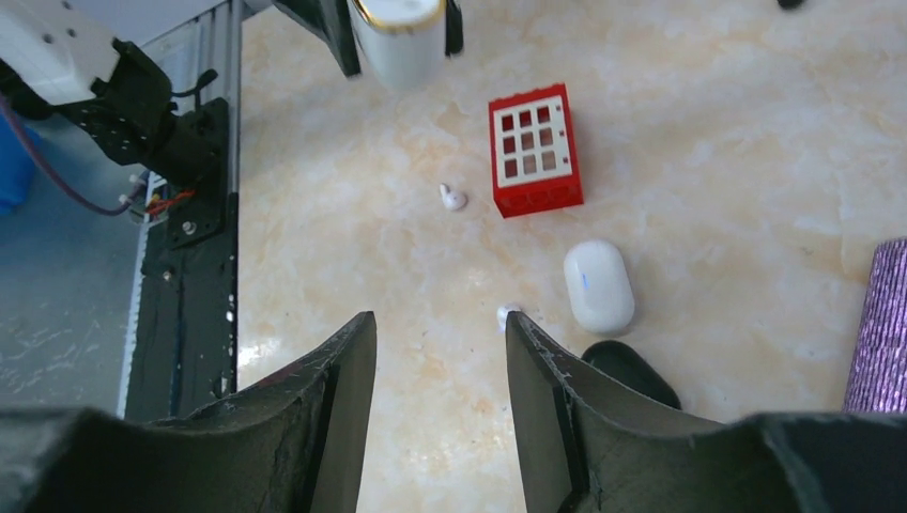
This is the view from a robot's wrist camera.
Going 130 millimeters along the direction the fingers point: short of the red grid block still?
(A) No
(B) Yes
B

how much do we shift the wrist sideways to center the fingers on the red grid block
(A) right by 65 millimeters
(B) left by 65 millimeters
A

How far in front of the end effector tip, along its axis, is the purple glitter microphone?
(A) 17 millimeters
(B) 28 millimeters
A

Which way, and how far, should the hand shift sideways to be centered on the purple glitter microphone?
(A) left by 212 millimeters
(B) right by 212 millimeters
B

